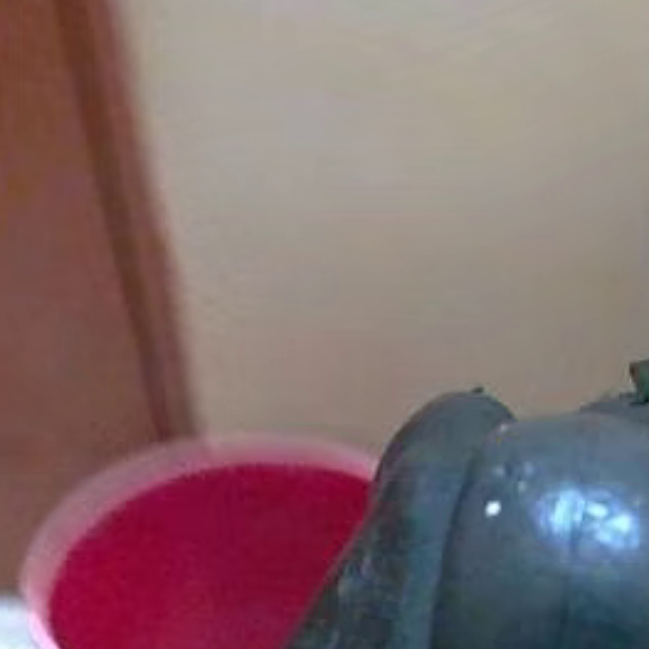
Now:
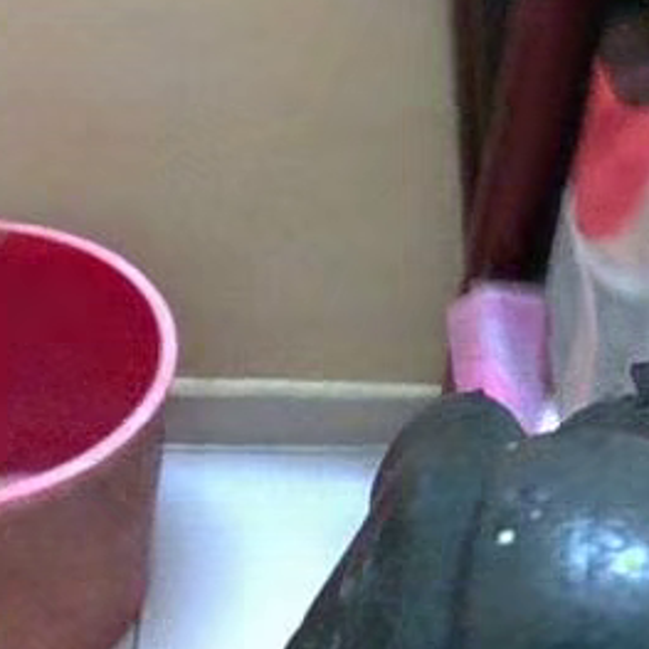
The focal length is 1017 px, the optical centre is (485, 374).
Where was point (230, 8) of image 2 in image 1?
[510, 261]
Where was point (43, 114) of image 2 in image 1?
[341, 353]
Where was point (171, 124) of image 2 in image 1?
[451, 359]
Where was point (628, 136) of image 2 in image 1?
out of view
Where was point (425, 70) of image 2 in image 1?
out of view
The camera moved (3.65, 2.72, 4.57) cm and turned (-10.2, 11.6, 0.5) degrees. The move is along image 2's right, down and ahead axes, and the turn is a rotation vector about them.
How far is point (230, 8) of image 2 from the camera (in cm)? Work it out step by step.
Same point in image 1: (510, 261)
Lens distortion: small
Corrected for the turn = (510, 261) rotated by (10.2, -11.6, -0.5) degrees = (297, 69)
Disparity in x = 297 - 230 = 67 px
Pixels from centre = 297 - 485 = -188 px
Depth = (focal length · move right - pixels from centre · move ahead) / disparity = (1017 · 3.65 - (-188) · 4.57) / 67 = (3712.05 - (-859.16)) / 67 = 4571.21 / 67 = 68.2 cm
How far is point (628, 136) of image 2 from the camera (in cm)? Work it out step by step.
Same point in image 1: out of view, so can't triangulate
Estimated depth ≈ 49.6 cm
